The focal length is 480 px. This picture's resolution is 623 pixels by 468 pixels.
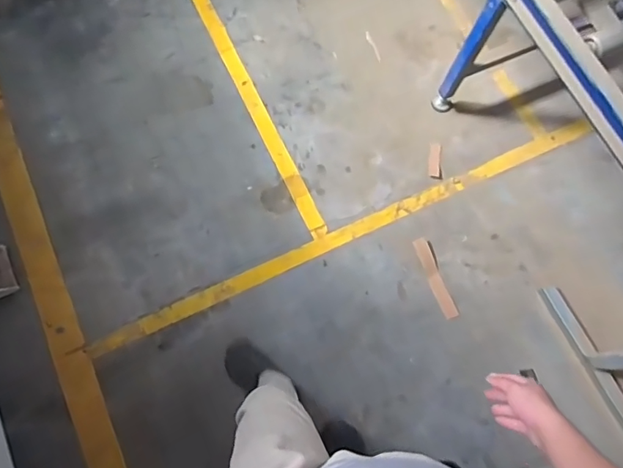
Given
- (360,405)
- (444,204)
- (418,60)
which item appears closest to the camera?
(360,405)

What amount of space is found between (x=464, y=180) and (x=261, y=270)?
0.757 m

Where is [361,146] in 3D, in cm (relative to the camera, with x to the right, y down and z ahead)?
(17.6, -30.9, 167.7)

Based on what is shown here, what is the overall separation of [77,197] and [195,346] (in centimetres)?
64.9

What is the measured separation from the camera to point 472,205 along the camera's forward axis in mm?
1619

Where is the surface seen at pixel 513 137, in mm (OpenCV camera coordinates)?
(707, -339, 1682)

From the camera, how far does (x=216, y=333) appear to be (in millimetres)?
1471

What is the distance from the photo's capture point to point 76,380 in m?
1.404

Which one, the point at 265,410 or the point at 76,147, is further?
the point at 76,147

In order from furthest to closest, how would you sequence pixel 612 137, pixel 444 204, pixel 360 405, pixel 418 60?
pixel 418 60
pixel 444 204
pixel 360 405
pixel 612 137

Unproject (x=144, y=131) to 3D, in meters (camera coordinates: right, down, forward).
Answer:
(-0.585, -0.358, 1.648)

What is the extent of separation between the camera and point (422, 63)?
1.802m

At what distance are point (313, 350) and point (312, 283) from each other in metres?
0.204

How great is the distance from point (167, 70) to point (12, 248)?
0.788 m

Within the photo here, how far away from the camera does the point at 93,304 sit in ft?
4.914

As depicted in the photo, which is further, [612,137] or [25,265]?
[25,265]

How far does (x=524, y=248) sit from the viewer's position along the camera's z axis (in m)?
1.655

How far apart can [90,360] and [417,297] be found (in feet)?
3.335

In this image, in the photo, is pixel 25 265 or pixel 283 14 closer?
pixel 25 265

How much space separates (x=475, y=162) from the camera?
1.647 metres

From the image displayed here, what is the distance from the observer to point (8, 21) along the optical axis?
1713 millimetres

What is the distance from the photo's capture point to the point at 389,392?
1.448 meters

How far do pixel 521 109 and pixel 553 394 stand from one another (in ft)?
3.109
